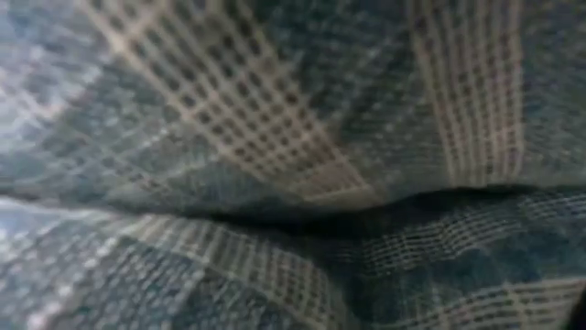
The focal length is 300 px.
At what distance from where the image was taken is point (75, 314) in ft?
0.11
